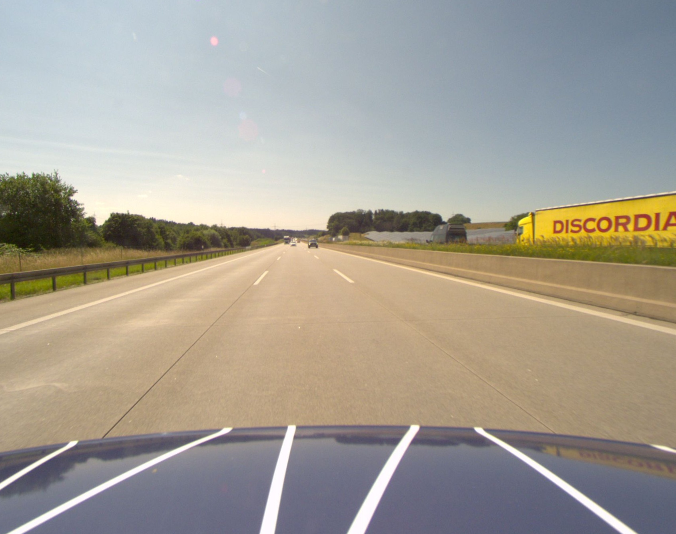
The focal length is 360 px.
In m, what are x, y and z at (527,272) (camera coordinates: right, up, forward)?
(5.02, -0.13, 10.70)

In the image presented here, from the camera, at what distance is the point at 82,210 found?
33.0 m

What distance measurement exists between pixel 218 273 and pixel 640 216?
24.0m

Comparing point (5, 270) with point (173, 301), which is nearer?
point (173, 301)

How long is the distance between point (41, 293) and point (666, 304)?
17267mm

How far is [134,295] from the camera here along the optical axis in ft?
37.7

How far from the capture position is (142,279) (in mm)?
16039

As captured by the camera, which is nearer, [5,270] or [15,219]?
[5,270]

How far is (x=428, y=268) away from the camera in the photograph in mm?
17794

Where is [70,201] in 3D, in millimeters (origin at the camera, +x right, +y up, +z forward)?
(-25251, 6079, 30809)

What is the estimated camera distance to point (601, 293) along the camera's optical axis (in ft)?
27.2

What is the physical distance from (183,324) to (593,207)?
91.8 feet

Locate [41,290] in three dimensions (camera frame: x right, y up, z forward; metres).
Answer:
(-11.13, -0.90, 12.35)

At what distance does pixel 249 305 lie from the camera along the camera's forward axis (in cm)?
932

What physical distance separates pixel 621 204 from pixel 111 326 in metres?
28.1

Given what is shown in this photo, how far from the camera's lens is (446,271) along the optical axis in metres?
15.8

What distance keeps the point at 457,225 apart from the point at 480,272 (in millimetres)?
17418

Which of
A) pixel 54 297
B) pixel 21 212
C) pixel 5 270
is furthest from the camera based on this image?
pixel 21 212

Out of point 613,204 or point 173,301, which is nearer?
point 173,301

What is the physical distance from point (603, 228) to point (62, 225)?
43723 mm

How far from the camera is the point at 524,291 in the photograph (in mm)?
10733

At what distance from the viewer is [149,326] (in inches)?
279

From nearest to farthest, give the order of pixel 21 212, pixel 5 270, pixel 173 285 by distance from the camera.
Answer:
1. pixel 173 285
2. pixel 5 270
3. pixel 21 212
